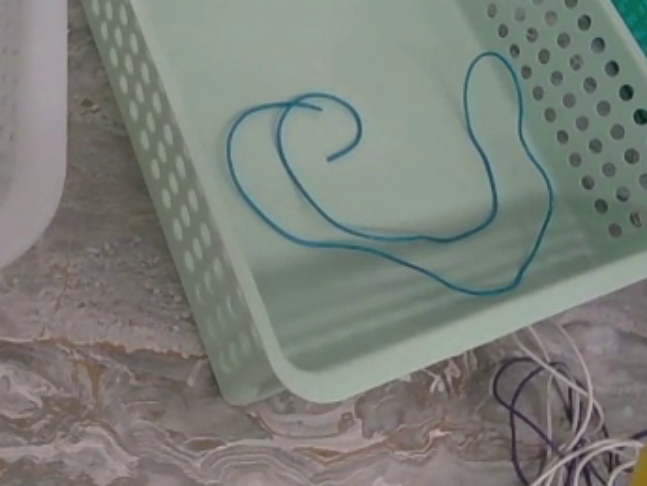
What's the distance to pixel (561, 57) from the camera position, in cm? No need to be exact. Roughly 41 cm.
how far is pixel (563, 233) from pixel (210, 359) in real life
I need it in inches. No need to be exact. Roughly 9 in.
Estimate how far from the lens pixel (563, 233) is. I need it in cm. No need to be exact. Roughly 42 cm.
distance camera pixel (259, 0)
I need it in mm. Roughly 399 mm.
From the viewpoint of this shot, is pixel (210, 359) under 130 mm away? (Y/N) N.
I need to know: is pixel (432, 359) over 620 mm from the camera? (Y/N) N.
